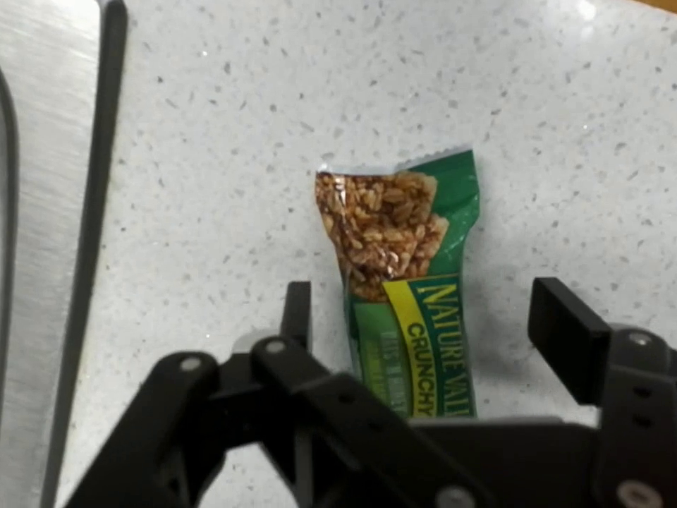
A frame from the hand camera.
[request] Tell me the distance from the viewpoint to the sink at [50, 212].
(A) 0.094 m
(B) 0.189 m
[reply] B
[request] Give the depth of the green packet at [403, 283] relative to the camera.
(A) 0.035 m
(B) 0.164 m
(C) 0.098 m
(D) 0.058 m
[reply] B
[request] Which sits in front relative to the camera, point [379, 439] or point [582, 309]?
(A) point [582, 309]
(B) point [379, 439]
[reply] B
